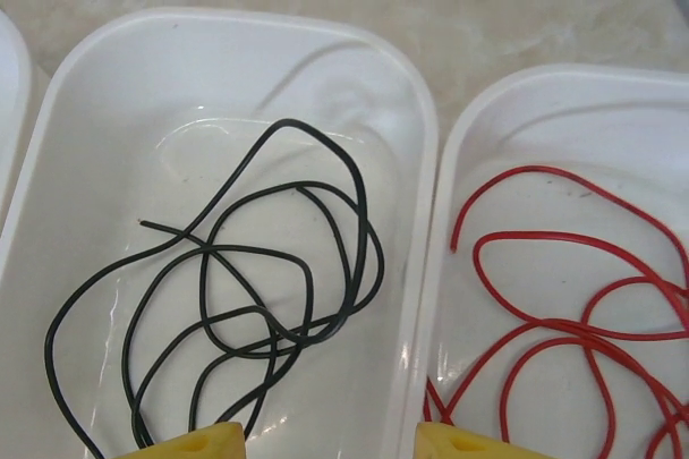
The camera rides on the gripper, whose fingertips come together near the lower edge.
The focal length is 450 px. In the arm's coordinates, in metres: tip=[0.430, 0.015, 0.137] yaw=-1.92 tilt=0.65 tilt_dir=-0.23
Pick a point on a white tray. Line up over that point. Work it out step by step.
White tray: at (156, 104)
Where the gripper would land: (351, 400)
Error right in the image ≈ -0.096 m
Error up in the image ≈ 0.148 m
Image right, in the arm's axes = (cos(yaw), sin(yaw)) = (cos(-1.92), sin(-1.92)) = (-0.342, -0.940)
Image up, in the arm's axes = (-sin(yaw), cos(yaw)) = (0.940, -0.342)
Move = error right × image right + error up × image up = -0.096 × (-0.342, -0.940) + 0.148 × (0.940, -0.342) = (0.172, 0.040) m
New position = tip + move = (0.430, 0.015) + (0.172, 0.040) = (0.602, 0.055) m
Distance to move = √(0.172² + 0.040²) = 0.177 m
Lined up already (within 0.02 m)? 0.177 ≥ 0.02, so no
